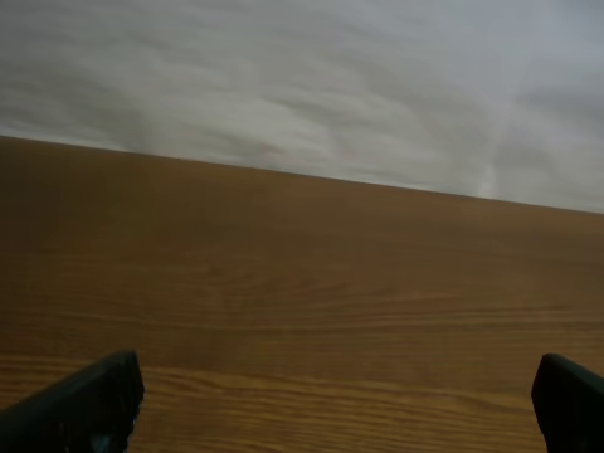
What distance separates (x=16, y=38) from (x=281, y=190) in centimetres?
40.5

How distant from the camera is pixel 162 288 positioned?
0.382m

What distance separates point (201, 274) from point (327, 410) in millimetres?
185

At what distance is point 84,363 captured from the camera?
0.305 meters

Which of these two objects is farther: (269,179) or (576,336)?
(269,179)

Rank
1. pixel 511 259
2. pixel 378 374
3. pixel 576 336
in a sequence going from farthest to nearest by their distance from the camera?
pixel 511 259 → pixel 576 336 → pixel 378 374

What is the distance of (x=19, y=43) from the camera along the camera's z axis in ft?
1.887

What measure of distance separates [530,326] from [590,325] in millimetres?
72

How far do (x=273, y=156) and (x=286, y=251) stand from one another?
229 millimetres

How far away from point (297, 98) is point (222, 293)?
0.328m

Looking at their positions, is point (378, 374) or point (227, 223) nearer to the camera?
point (378, 374)

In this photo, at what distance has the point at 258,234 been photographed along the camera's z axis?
0.480 m

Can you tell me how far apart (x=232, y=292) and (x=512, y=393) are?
0.255 m

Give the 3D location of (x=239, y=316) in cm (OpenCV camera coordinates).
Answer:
(-5.3, 7.8, 35.9)

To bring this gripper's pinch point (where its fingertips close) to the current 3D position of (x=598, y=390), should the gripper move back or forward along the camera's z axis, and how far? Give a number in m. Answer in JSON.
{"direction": "back", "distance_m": 0.027}

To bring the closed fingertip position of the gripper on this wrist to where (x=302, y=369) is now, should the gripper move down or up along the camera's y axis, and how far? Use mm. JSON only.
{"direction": "down", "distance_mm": 75}

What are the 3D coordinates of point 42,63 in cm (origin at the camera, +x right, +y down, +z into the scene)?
(-35.7, -22.5, 58.6)

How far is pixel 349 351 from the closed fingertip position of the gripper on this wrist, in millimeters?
251

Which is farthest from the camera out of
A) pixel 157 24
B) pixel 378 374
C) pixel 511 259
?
pixel 157 24

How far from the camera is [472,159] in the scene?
619 millimetres

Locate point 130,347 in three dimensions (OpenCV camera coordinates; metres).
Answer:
(-0.130, 0.093, 0.321)

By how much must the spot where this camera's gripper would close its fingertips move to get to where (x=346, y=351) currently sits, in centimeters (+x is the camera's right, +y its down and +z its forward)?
(3.0, 6.8, 23.9)

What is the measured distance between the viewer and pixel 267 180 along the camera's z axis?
612 mm

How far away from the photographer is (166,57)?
1.878 ft

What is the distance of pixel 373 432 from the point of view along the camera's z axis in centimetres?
27.4

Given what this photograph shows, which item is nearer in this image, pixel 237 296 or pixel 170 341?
pixel 170 341

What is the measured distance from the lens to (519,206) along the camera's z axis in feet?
2.077
